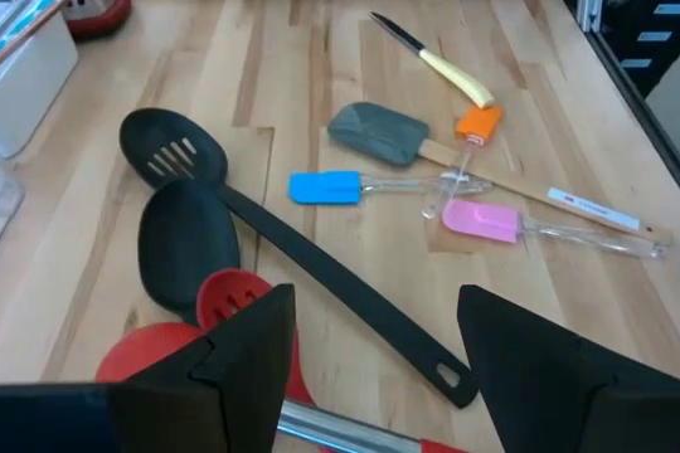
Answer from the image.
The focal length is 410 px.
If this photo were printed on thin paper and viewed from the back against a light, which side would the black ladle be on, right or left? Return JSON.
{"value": "right"}
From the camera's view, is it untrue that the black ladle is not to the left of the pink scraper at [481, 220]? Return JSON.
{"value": "yes"}
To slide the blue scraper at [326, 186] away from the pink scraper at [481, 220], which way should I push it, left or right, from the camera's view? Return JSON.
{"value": "left"}
